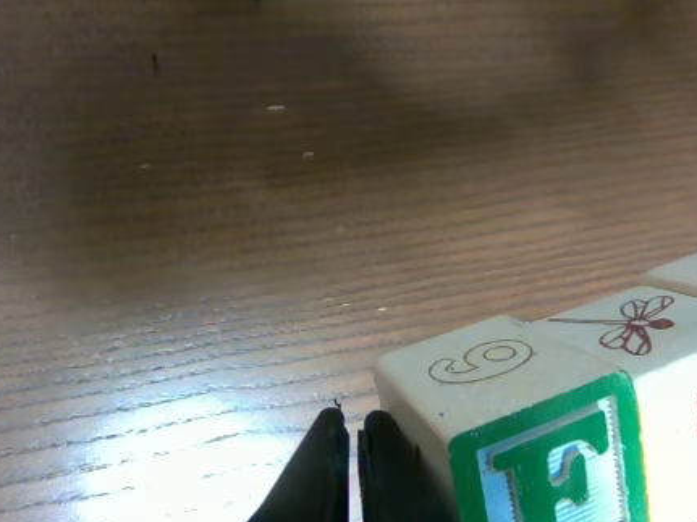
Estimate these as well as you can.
Input: What's the spatial distance between the spot at pixel (526, 54) and the spot at pixel (686, 375) in centimetres? Tell me briefly.
Output: Looks like 15.2 cm.
Input: What's the camera's distance to the spot at pixel (686, 375) in centimetres? Tell me briefly.
Output: Close to 7.5 cm.
Input: Which is nearer in depth, the spot at pixel (68, 99) or the spot at pixel (526, 54)? Tell me briefly.
Output: the spot at pixel (68, 99)
Input: Does the spot at pixel (207, 225) sit beyond the 20 cm mark from the camera? Write 1 for yes and 0 for no.
Output: 0
Input: From this vantage point, how far off is the spot at pixel (316, 78) in centimetres? Tell me briefly.
Output: Looks like 17.1 cm.
